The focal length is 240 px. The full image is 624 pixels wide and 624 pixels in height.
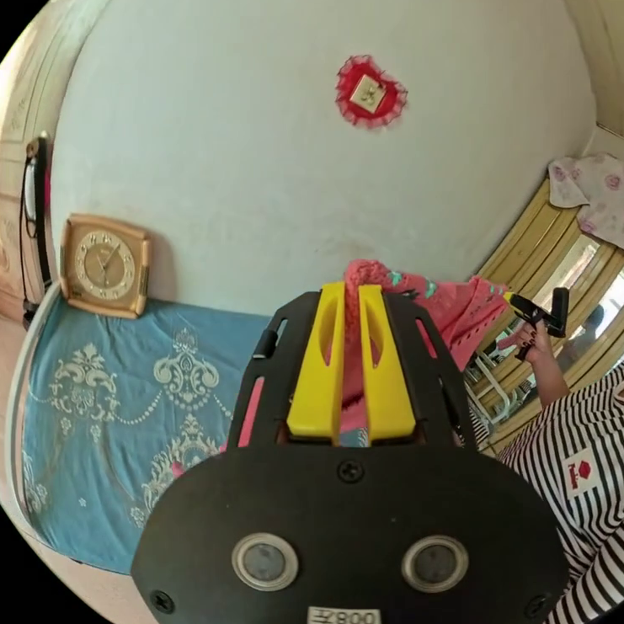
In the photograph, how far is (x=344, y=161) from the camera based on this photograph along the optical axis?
2.454ft

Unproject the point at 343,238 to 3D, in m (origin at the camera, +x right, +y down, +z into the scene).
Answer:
(0.132, -0.321, 1.002)

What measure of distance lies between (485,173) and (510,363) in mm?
1247

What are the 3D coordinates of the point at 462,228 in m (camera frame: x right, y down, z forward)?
(0.917, -0.511, 1.201)

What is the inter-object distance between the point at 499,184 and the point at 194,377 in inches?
73.23

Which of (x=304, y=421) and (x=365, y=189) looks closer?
(x=304, y=421)

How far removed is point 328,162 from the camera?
0.74 meters

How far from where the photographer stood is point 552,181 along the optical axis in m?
0.99

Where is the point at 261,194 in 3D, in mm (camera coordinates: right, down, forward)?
(-186, -397, 754)

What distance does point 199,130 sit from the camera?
53.5 cm

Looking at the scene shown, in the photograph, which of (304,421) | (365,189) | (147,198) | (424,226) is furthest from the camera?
(424,226)

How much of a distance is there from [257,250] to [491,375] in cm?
171.1

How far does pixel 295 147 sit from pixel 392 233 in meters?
0.63

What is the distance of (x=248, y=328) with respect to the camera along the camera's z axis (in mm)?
1044

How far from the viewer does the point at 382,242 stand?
1087 millimetres

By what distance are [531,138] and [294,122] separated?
1.50 metres

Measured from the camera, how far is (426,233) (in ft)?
3.74

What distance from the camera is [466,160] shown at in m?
0.85

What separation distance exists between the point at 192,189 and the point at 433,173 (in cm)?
99.8

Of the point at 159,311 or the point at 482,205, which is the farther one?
the point at 482,205

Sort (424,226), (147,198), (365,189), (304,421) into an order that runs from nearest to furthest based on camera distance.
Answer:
1. (304,421)
2. (147,198)
3. (365,189)
4. (424,226)

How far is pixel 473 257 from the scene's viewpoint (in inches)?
57.15

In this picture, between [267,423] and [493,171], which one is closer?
[267,423]
